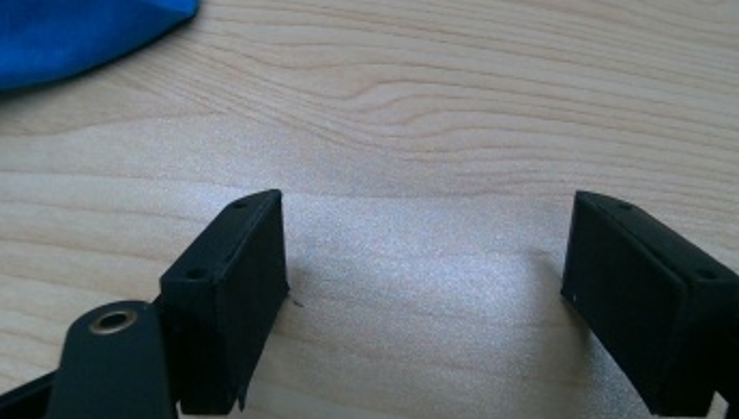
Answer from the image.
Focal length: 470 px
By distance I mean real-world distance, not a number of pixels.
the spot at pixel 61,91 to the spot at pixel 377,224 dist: 10 cm.
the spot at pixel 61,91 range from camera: 14 cm.
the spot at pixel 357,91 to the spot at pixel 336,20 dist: 3 cm.
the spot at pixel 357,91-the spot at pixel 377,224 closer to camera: The spot at pixel 377,224.
